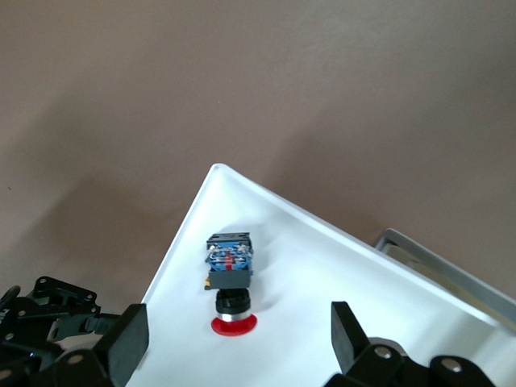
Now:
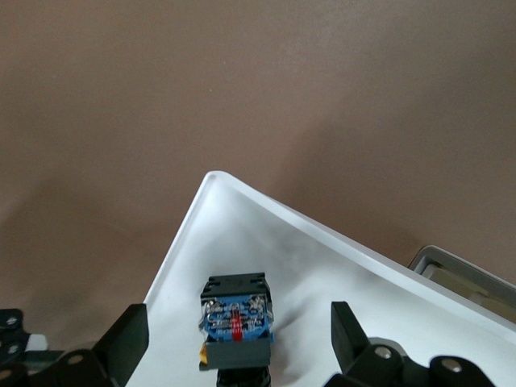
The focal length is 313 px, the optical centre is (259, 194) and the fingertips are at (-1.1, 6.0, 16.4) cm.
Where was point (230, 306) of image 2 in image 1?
[225, 248]
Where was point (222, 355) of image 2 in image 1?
[219, 279]
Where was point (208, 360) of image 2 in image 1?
[210, 283]
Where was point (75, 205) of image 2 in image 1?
[111, 193]
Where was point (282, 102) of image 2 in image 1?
[274, 113]
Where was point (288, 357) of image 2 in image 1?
[264, 291]
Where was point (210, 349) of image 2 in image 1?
[211, 276]
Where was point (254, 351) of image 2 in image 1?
[239, 278]
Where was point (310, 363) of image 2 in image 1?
[279, 298]
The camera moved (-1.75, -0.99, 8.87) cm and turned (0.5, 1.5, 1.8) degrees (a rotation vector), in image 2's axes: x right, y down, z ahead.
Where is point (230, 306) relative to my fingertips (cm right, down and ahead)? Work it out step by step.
Same point in image 1: (225, 248)
Lens distortion: small
With the camera's turn undone = (225, 248) rotated by (-0.5, -1.5, -1.8) degrees = (218, 252)
Shift in y = 252 - 306 = -54 px
Pixels from centre = 252 - 194 = 58 px
Depth = (focal length × move down - pixels from centre × move ahead) / shift = (313 × (-0.99) - 58 × 8.87) / (-54) = (-309.87 - 514.46) / (-54) = -824.33 / (-54) = 15.3 cm
Right of the camera = (x - centre x) × depth / focal length = (230 - 259) × 15.3 / 313 = -1.4 cm
Down from the camera = (y - centre y) × depth / focal length = (306 - 194) × 15.3 / 313 = 5.5 cm
From the fingertips = (right, down, depth) - fingertips = (-1.4, 5.5, 15.3) - (-1.1, 6.0, 16.4) = (-0.3, -0.5, -1.1) cm
Between the fingers? yes
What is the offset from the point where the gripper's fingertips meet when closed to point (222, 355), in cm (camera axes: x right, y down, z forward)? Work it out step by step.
Same point in image 1: (219, 279)
Lens distortion: small
With the camera's turn undone = (219, 279) rotated by (-0.5, -1.5, -1.8) degrees = (213, 284)
Shift in y = 284 - 355 = -71 px
Pixels from centre = 284 - 194 = 90 px
Depth = (focal length × move down - pixels from centre × move ahead) / shift = (313 × (-0.99) - 90 × 8.87) / (-71) = (-309.87 - 798.3) / (-71) = -1108.17 / (-71) = 15.6 cm
Right of the camera = (x - centre x) × depth / focal length = (222 - 259) × 15.6 / 313 = -1.8 cm
Down from the camera = (y - centre y) × depth / focal length = (355 - 194) × 15.6 / 313 = 8.0 cm
From the fingertips = (right, down, depth) - fingertips = (-1.8, 8.0, 15.6) - (-1.1, 6.0, 16.4) = (-0.7, 2.0, -0.8) cm
Between the fingers? no
